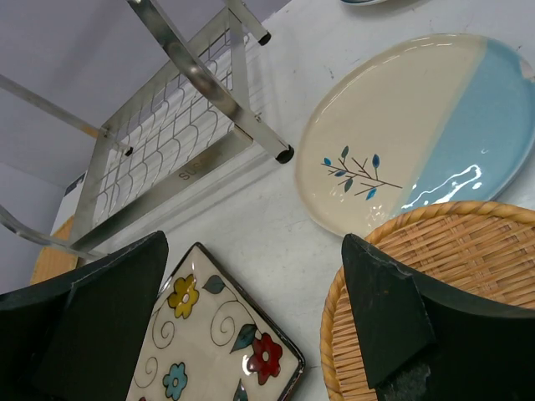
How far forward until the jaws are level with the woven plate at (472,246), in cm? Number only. 2.9
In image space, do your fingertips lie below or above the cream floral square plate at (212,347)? Above.
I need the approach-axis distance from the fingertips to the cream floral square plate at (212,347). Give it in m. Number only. 0.013
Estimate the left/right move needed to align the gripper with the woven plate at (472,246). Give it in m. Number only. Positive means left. -0.136
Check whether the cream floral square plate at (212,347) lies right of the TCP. No.
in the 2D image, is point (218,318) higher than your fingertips No.
